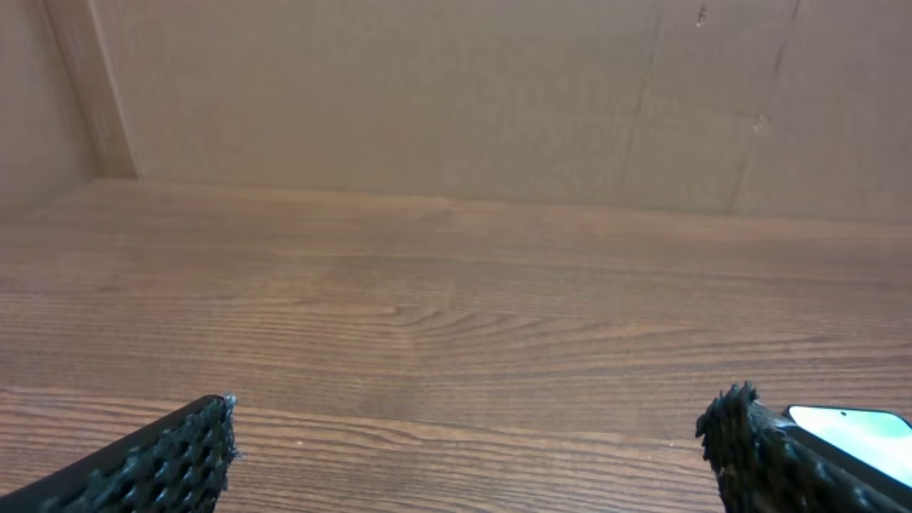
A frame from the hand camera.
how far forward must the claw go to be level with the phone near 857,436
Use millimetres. Approximately 141 millimetres.
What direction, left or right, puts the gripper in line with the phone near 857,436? The phone near 857,436? right.
